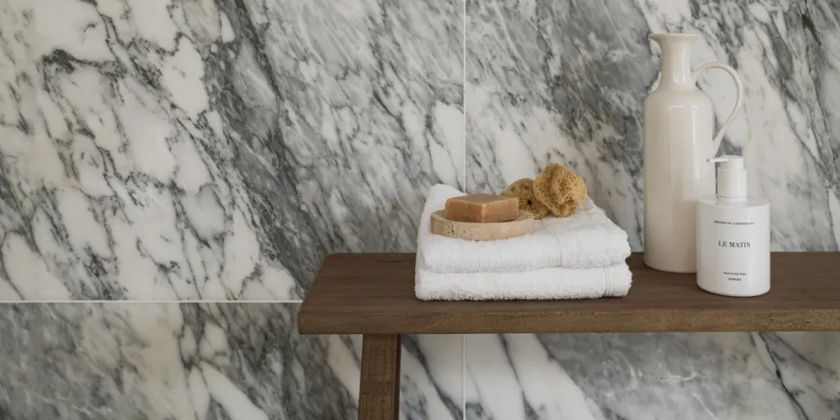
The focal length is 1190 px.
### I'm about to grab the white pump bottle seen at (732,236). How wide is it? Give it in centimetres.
7.1 cm.

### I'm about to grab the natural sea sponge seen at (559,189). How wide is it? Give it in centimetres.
5.2 cm.

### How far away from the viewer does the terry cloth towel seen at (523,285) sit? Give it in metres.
1.163 m.

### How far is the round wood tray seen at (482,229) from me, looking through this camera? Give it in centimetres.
118.1 cm.

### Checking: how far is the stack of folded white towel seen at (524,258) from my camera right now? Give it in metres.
1.158 m.

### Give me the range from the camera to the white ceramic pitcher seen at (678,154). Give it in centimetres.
124.9 cm.

